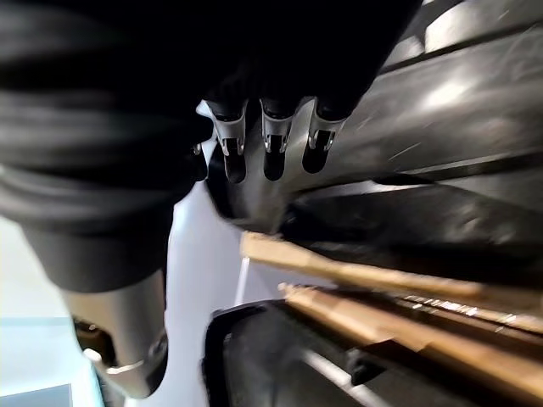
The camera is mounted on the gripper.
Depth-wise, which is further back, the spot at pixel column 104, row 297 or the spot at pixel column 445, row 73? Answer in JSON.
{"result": "spot at pixel column 445, row 73"}

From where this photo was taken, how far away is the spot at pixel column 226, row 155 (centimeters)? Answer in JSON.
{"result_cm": 15.0}

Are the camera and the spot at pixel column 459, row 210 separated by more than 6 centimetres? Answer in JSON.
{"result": true}

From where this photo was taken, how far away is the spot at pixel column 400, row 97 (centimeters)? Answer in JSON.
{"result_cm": 18.0}

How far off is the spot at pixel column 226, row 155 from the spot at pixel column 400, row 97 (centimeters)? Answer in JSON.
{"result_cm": 12.6}

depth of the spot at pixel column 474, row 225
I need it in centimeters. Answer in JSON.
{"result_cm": 14.1}

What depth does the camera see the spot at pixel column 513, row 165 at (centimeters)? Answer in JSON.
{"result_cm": 13.9}

